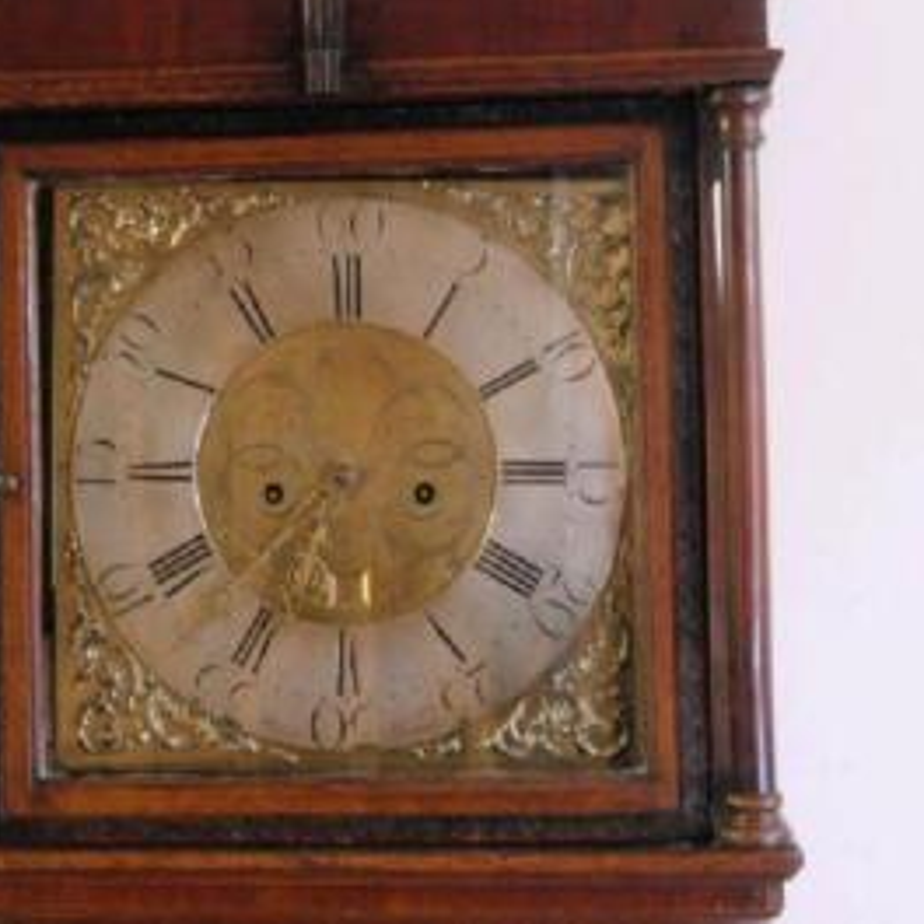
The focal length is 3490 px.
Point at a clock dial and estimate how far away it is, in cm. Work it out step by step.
Position in the image: (348, 474)
Endpoints: (236, 222), (460, 726)
Size in pixels = sqrt((460 - 236)**2 + (726 - 222)**2) = 552 px
Physical size ~ 29.3 cm
Distance from the camera = focal length * physical size / size in pixels = 3490 * 29.3 / 552 = 185.2 cm
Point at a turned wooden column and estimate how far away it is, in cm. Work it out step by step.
Position in the image: (740, 474)
Endpoints: (733, 89), (747, 845)
Size in pixels = sqrt((747 - 733)**2 + (845 - 89)**2) = 756 px
Physical size ~ 39.3 cm
Distance from the camera = focal length * physical size / size in pixels = 3490 * 39.3 / 756 = 181.4 cm
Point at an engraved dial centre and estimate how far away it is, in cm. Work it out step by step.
Position in the image: (348, 474)
Endpoints: (341, 323), (355, 621)
Size in pixels = sqrt((355 - 341)**2 + (621 - 323)**2) = 298 px
Physical size ~ 15.8 cm
Distance from the camera = focal length * physical size / size in pixels = 3490 * 15.8 / 298 = 185.0 cm
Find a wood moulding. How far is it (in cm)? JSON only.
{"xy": [362, 85], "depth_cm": 183.8}
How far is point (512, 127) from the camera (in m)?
1.85
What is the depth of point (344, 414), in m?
1.86
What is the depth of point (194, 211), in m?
1.88
